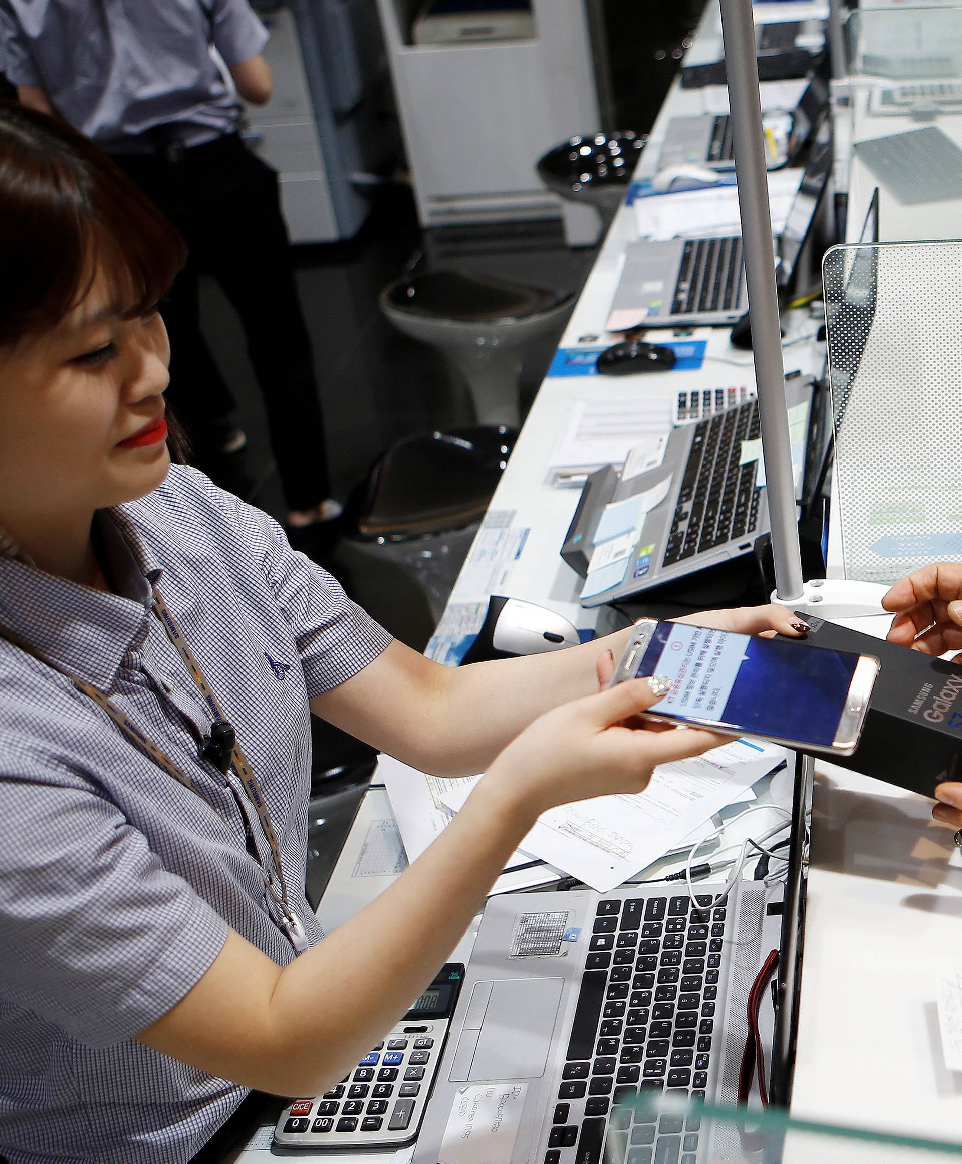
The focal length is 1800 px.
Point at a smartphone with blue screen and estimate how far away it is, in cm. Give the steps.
Pixel: (754, 686)
Edge pixels: (621, 658), (866, 709)
Apparent size = sqrt((866 - 621)^2 + (709 - 658)^2) = 250 px
Real size: about 16.0 cm
Distance = focal length * real size / apparent size = 1800 * 16.0 / 250 = 115.2 cm
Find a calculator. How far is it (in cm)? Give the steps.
Pixel: (381, 1083)
Edge pixels: (313, 1150), (462, 964)
Apparent size = sqrt((462 - 313)^2 + (1150 - 964)^2) = 238 px
Real size: about 16.7 cm
Distance = focal length * real size / apparent size = 1800 * 16.7 / 238 = 126.3 cm
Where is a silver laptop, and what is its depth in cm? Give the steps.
Pixel: (686, 504)
Edge pixels: (581, 595), (810, 406)
Apparent size = sqrt((810 - 581)^2 + (595 - 406)^2) = 297 px
Real size: about 26.8 cm
Distance = focal length * real size / apparent size = 1800 * 26.8 / 297 = 162.4 cm
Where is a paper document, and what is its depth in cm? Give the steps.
Pixel: (642, 816)
Edge pixels: (523, 851), (786, 753)
Apparent size = sqrt((786 - 523)^2 + (851 - 753)^2) = 281 px
Real size: about 22.1 cm
Distance = focal length * real size / apparent size = 1800 * 22.1 / 281 = 141.6 cm
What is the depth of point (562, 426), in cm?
200.2
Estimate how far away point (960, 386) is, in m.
1.373
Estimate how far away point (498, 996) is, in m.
1.293
